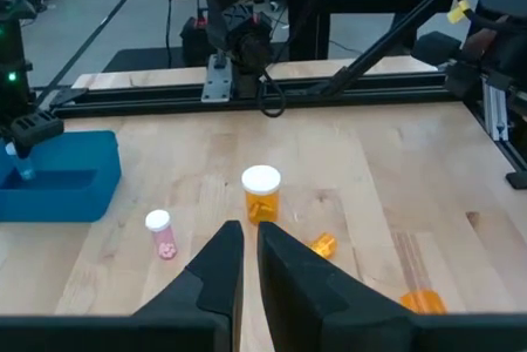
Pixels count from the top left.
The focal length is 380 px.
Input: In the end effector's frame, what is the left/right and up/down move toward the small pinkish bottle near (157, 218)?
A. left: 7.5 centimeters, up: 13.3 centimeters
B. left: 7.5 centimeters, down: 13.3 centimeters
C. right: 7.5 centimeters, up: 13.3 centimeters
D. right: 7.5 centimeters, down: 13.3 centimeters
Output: B
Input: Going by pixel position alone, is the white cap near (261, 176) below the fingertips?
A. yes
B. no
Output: B
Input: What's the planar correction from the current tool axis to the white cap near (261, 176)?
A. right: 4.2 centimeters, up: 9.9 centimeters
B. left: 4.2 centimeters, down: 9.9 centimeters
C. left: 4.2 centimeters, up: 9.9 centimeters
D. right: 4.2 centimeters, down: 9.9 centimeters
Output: D
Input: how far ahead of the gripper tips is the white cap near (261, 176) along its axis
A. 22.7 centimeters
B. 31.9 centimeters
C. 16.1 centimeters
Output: B
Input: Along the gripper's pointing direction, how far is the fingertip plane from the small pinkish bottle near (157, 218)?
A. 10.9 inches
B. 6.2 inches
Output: A
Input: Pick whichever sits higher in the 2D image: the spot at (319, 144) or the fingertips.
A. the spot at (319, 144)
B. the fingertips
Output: A
